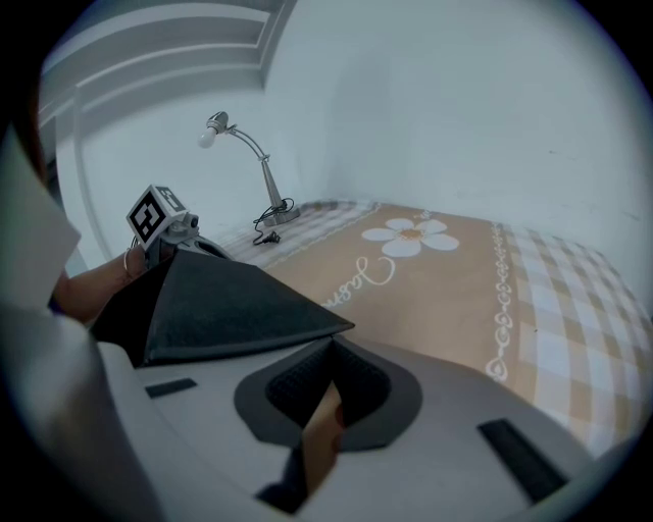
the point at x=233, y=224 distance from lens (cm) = 66.3
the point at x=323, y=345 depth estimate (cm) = 9.0
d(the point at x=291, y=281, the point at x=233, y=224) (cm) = 64.7
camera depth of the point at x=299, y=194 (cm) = 74.3
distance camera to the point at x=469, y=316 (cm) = 10.6
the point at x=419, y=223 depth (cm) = 30.0
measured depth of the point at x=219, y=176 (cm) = 56.4
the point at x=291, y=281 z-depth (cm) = 21.2
